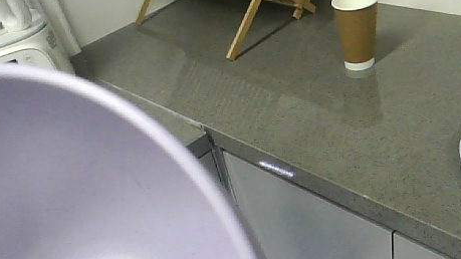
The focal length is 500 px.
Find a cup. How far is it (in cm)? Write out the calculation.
Position in the image: (355, 6)
Endpoints: (338, 30), (375, 30)
Size in the image = 375 - 338 = 37 px
Physical size ≈ 6.8 cm
Distance from the camera = focal length * physical size / size in the image = 500 * 6.8 / 37 = 91.9 cm
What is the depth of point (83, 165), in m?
0.15
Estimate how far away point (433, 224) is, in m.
0.66
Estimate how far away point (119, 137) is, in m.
0.14
